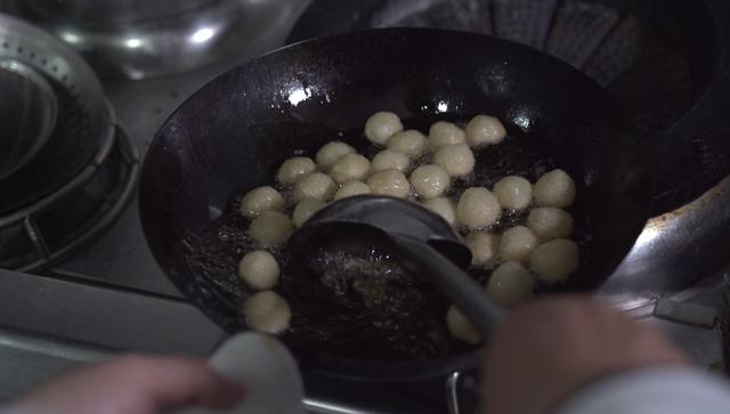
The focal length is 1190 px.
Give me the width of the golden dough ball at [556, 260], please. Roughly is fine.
4 centimeters

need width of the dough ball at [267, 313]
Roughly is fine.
4 centimeters

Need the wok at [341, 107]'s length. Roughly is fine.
40 centimeters

